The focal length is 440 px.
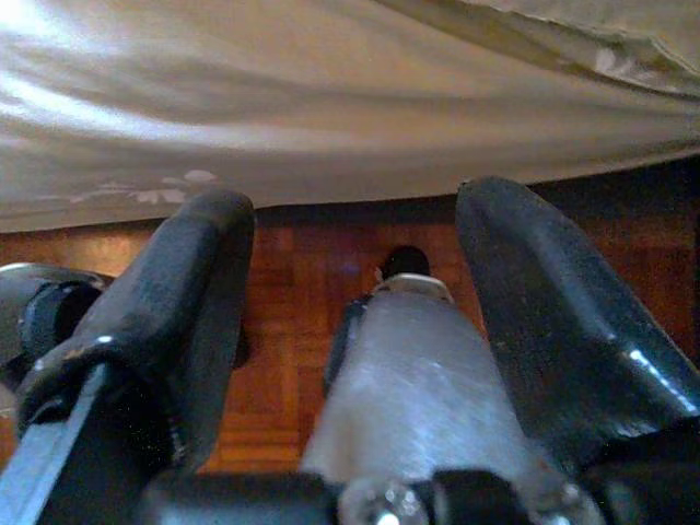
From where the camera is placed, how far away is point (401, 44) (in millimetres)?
207

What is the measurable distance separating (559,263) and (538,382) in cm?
1.9

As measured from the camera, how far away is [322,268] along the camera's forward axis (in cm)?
67.0

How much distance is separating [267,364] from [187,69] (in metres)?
0.541

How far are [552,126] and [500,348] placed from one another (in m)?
0.215

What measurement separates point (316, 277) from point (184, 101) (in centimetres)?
45.6

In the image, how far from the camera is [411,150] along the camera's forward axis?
0.879 feet

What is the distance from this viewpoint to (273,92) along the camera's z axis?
9.01 inches

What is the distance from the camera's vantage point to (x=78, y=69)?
226 mm

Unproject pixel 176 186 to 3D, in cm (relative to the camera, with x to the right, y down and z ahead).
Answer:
(-12.8, -5.4, 33.0)

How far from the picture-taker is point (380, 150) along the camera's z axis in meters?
0.267

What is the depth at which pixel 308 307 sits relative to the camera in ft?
2.240

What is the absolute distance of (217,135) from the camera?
252mm

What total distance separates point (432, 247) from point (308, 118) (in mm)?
450

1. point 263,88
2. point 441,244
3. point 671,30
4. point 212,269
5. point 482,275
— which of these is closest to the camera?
point 212,269

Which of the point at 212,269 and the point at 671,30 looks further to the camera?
the point at 671,30

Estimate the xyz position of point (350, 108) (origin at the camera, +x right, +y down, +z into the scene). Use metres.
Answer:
(0.002, -0.081, 0.235)

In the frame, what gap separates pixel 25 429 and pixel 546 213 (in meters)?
0.084

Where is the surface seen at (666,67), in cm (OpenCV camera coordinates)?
(14.9, -8.9, 20.1)

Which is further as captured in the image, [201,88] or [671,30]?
[201,88]

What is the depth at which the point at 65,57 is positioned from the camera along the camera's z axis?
0.224 meters

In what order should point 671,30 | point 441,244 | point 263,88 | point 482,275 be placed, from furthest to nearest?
point 441,244, point 263,88, point 671,30, point 482,275

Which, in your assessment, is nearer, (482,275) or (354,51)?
(482,275)
